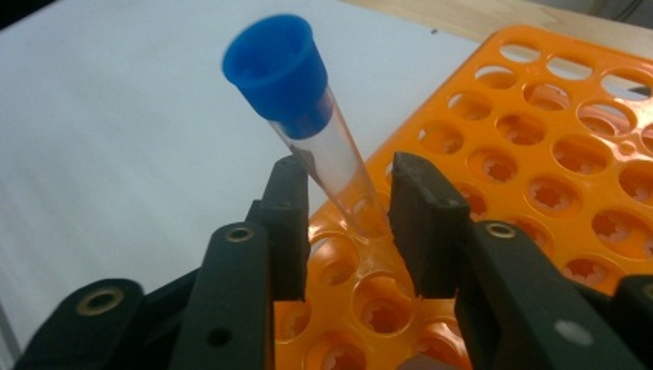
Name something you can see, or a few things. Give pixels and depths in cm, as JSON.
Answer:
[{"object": "blue cap", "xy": [279, 73], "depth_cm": 5.4}]

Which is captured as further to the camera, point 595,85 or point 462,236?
point 595,85

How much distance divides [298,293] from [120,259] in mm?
153

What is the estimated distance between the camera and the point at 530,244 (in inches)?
2.68

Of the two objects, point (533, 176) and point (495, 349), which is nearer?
point (495, 349)

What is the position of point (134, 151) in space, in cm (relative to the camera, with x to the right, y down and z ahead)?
(-13.2, -2.3, 23.0)

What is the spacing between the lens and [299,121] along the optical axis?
0.063 metres

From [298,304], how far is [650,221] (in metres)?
0.116

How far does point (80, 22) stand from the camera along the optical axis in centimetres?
34.5

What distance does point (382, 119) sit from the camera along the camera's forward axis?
0.702ft

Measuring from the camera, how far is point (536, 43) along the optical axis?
160 millimetres

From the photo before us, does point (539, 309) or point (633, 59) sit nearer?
point (539, 309)

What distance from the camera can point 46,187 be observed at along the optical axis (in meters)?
0.223

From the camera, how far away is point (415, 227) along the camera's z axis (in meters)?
0.084

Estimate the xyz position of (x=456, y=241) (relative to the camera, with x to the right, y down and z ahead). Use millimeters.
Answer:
(30, 13, 76)

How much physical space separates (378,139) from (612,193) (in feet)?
0.384

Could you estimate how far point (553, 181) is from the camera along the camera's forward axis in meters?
0.120

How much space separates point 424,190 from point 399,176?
0.013 meters
